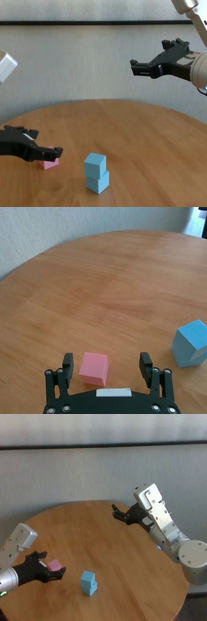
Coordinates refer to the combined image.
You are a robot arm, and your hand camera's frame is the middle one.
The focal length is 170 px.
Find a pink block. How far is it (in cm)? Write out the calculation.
Location: (93, 368)
Edge pixels: (91, 384), (96, 354)
Apparent span = √((96 - 91)² + (384 - 354)²) = 30 px
True span ≈ 4.0 cm
Distance = focal length × true span / apparent span = 170 × 4.0 / 30 = 22.7 cm
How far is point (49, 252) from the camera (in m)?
0.467
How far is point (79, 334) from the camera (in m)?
0.278
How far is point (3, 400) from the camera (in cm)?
22.6
